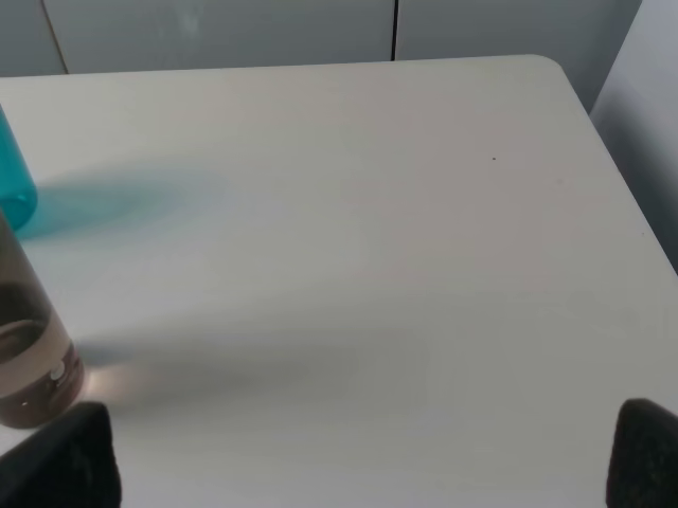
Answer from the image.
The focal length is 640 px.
How far must I translate sideways so my jaws align with the bottle at column 27, row 338 (centimeters)? Number only. Count right as positive. Answer: -16.0
Do we move right or left to line up with the teal cup at column 14, row 180? Answer: left
Is the bottle at column 27, row 338 beyond where the jaws end up after a 10 cm advance along their pointing direction? Answer: yep
Along the approach axis only, how far from the fingertips to the teal cup at column 14, row 180 (centimeters)? Number only. Answer: 37.8
